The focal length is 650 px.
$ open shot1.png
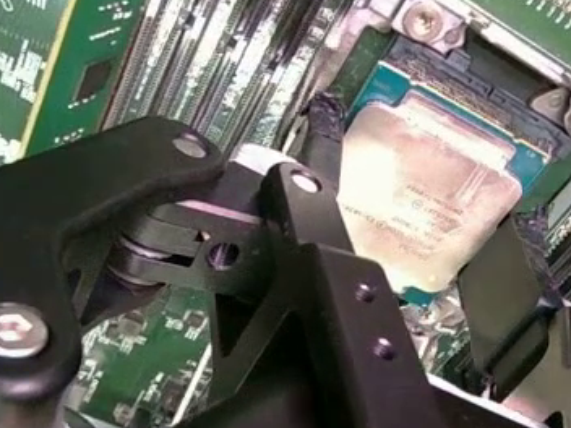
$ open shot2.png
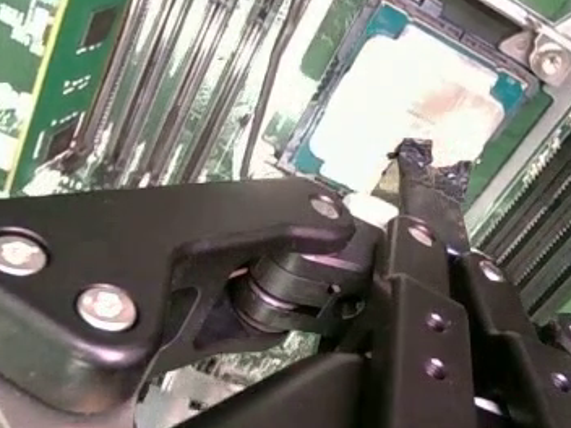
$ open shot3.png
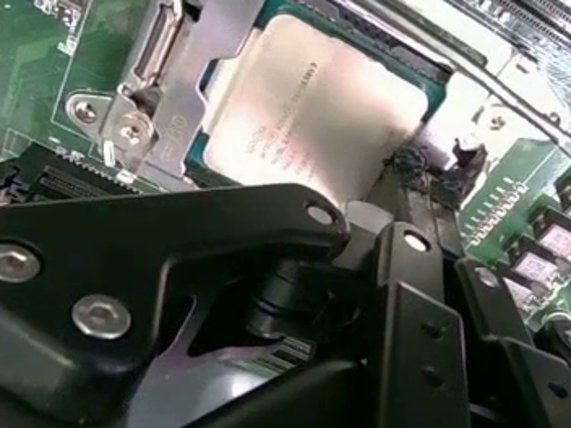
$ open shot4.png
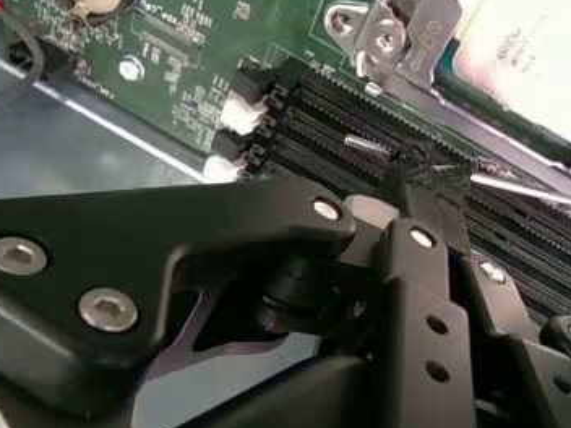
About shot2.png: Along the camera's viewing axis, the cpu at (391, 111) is 17 cm out.
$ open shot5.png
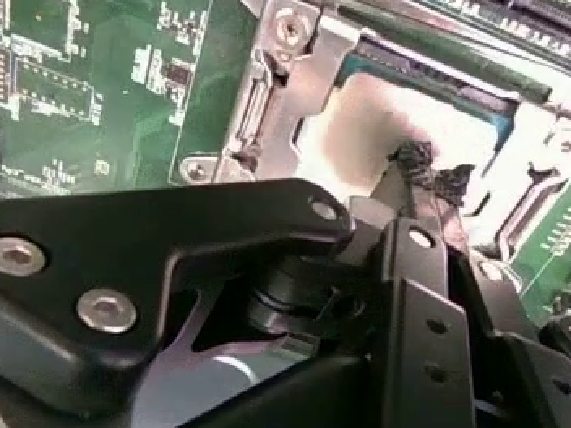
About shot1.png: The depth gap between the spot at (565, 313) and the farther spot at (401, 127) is 2 cm.
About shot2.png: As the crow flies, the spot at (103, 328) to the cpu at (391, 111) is 12 cm.
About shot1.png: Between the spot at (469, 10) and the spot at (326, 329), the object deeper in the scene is the spot at (469, 10).
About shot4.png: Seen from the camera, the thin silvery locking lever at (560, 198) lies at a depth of 16 cm.
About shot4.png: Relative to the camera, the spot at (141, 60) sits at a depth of 20 cm.
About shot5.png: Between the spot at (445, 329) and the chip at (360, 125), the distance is 7 cm.
